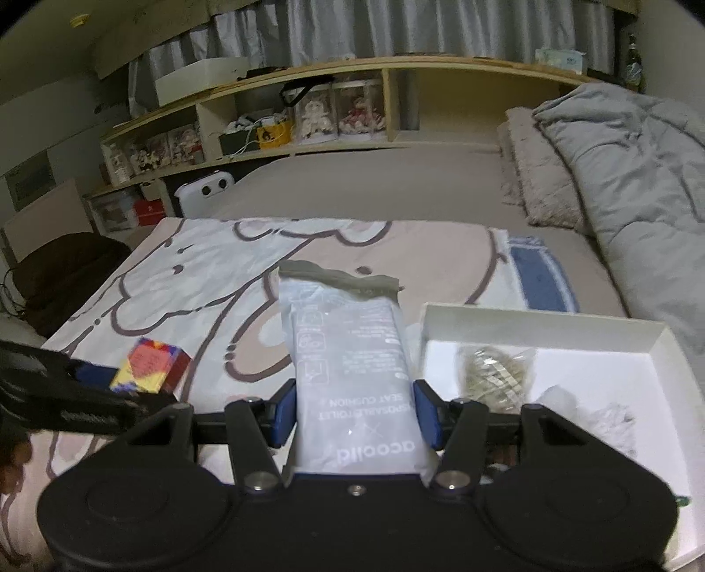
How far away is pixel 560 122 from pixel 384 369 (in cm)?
68.4

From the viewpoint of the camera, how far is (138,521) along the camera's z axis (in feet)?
0.120

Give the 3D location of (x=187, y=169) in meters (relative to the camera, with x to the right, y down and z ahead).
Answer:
(-0.708, -0.559, 1.123)

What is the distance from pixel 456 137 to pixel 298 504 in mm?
1156

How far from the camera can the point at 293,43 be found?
97.4 centimetres

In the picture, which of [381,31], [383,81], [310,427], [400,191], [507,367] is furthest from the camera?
[381,31]

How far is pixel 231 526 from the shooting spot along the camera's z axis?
0.042 metres

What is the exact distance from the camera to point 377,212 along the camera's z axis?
24.87 inches

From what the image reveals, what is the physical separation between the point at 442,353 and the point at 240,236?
0.419 meters

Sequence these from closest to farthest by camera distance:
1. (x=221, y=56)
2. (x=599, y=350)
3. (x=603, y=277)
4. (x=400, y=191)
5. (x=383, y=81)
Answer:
1. (x=599, y=350)
2. (x=603, y=277)
3. (x=400, y=191)
4. (x=383, y=81)
5. (x=221, y=56)

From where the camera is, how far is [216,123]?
3.467 feet

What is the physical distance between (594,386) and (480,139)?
0.941 meters

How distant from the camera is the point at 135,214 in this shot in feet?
4.476

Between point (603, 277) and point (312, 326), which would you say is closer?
point (312, 326)

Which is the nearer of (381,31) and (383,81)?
(383,81)

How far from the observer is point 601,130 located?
1.461ft

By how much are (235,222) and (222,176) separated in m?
0.607

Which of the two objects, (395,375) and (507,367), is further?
(507,367)

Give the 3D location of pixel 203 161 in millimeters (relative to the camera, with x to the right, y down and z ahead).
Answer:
(-621, -572, 1103)

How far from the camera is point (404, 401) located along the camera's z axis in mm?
126

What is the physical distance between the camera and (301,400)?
125mm

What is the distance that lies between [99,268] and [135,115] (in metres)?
1.028

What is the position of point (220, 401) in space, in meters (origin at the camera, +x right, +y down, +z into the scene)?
(-0.144, 0.099, 0.308)
